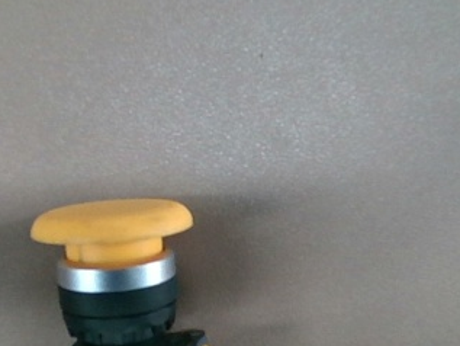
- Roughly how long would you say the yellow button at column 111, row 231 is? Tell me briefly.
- About 35 millimeters.
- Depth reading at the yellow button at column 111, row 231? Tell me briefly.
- The camera is 135 millimeters from the yellow button at column 111, row 231.
